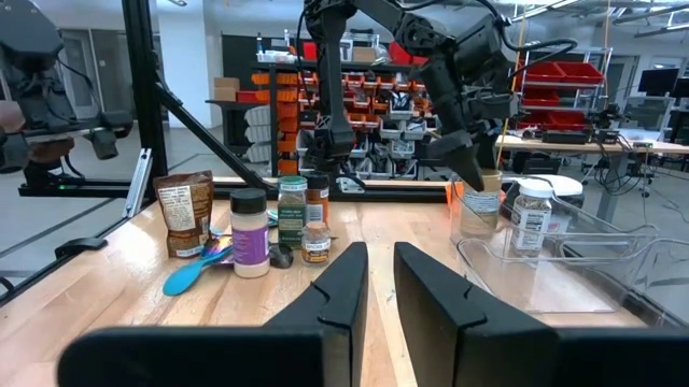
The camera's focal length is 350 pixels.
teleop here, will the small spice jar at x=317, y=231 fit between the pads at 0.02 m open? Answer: nope
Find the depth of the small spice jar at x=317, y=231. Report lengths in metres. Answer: 0.473 m
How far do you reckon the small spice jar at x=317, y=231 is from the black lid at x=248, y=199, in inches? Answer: 4.1 in
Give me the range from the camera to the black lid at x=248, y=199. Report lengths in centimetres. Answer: 41.9 cm
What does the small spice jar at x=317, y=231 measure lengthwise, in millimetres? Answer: 57 mm
